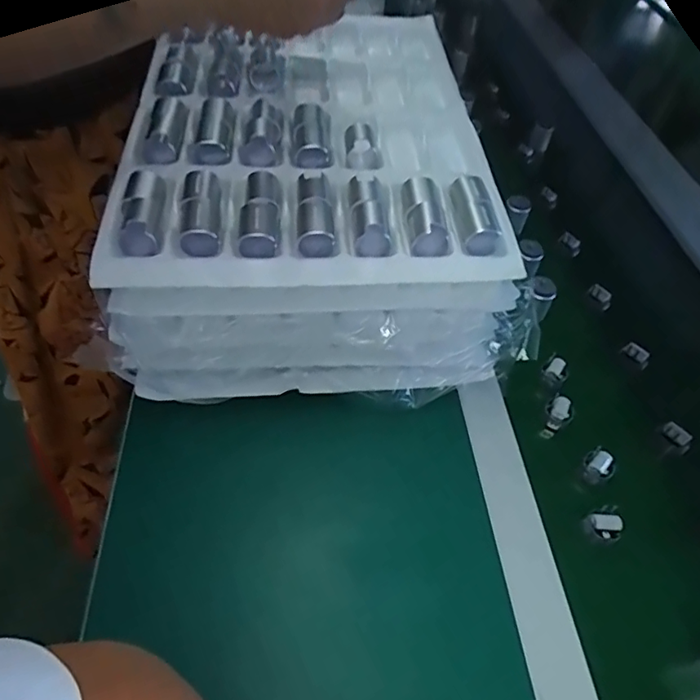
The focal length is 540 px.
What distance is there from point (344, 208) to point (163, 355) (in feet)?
0.622

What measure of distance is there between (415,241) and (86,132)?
330mm

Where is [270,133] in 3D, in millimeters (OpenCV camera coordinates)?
(-69, -187, 465)

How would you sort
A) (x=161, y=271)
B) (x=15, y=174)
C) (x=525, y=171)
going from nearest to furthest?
(x=161, y=271)
(x=15, y=174)
(x=525, y=171)

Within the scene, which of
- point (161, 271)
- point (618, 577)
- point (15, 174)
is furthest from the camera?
point (15, 174)

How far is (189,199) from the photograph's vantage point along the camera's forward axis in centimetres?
41.0

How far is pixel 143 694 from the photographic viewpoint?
0.913 feet

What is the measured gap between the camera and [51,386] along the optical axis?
0.646m

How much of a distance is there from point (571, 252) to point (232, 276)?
0.441 metres

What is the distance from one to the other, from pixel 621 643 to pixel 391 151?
0.445 meters

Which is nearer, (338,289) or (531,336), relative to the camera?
(338,289)

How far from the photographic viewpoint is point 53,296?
56.6cm

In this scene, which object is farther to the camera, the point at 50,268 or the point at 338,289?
the point at 50,268

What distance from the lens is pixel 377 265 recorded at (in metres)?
0.396

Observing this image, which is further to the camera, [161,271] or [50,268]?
[50,268]

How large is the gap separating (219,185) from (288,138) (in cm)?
8.7

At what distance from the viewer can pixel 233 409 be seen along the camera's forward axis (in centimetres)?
47.2

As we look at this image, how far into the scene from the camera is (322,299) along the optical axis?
405 millimetres

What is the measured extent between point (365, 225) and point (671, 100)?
1143 millimetres

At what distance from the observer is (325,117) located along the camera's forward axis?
50.1cm

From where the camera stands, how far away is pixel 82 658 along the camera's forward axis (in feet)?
0.947

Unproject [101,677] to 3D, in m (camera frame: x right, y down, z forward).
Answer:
(-0.131, 0.172, 0.281)

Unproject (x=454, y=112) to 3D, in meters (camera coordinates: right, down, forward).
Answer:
(0.106, -0.243, 0.552)
